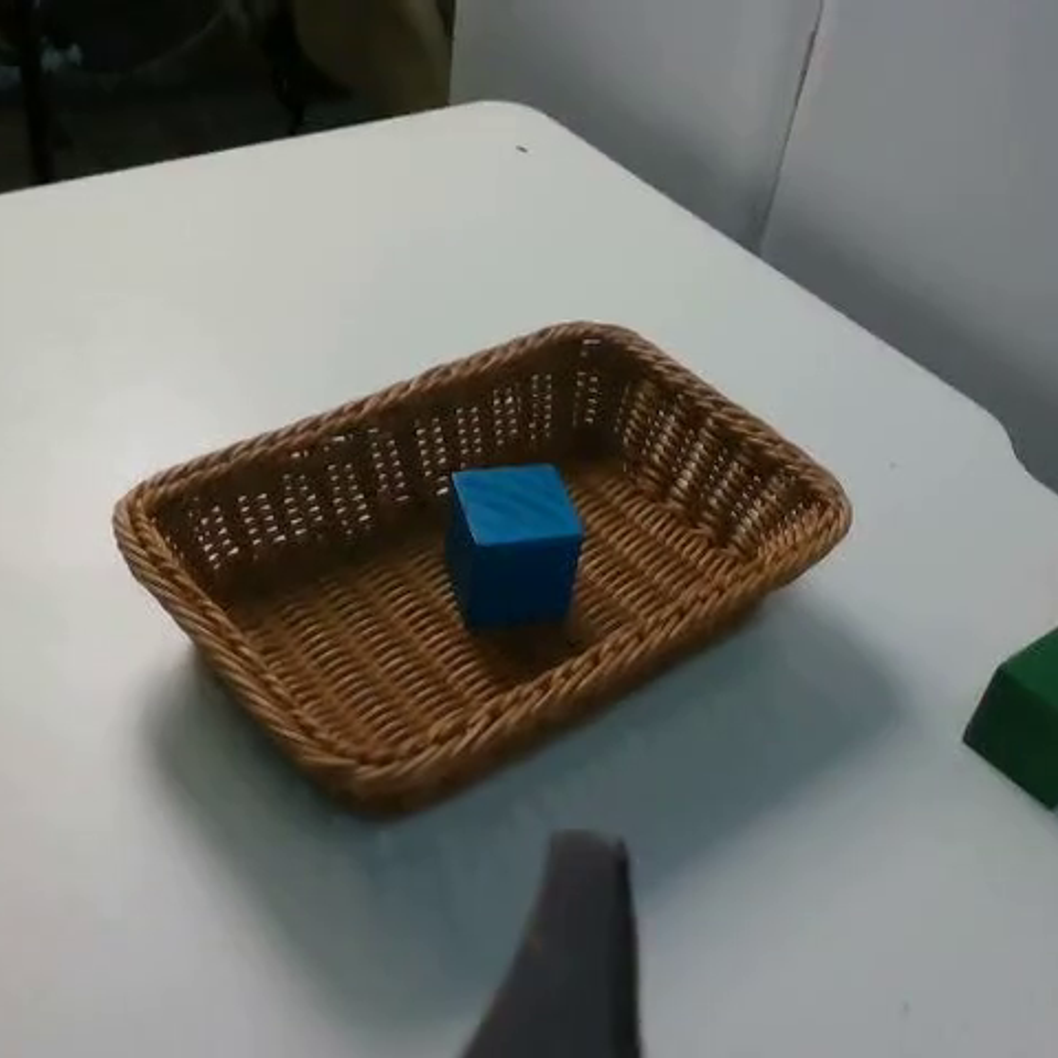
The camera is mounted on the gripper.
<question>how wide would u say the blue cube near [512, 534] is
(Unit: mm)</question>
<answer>The span of the blue cube near [512, 534] from edge to edge is 62 millimetres.</answer>
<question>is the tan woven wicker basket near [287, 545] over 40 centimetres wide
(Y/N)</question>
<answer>N</answer>
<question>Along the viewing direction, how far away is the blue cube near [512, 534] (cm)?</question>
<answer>The depth of the blue cube near [512, 534] is 57.8 centimetres.</answer>
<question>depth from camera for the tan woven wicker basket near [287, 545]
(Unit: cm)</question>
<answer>From where the picture was taken, the tan woven wicker basket near [287, 545] is about 62.4 centimetres away.</answer>
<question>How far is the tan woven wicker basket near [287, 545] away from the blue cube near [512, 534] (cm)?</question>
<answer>The tan woven wicker basket near [287, 545] and the blue cube near [512, 534] are 11.4 centimetres apart.</answer>
